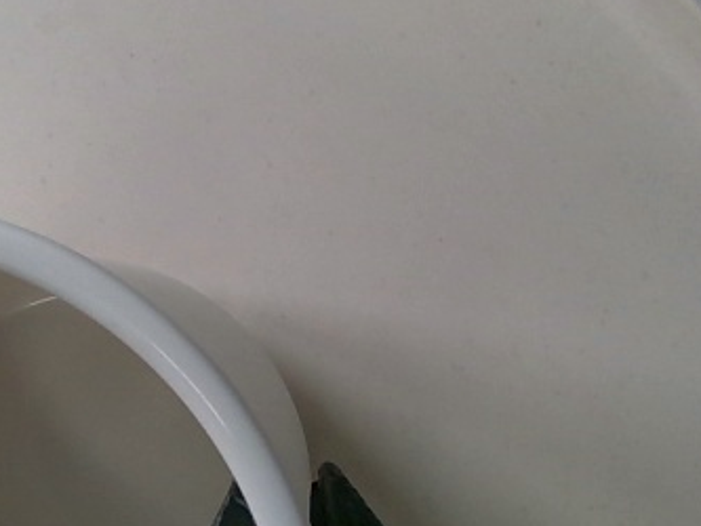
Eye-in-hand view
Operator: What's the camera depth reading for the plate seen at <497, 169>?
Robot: Around 7.3 inches.
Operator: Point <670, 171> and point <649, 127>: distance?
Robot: roughly 0.4 inches
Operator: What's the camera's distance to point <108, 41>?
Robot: 7.1 inches, roughly.
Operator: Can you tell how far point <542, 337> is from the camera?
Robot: 7.1 inches from the camera.
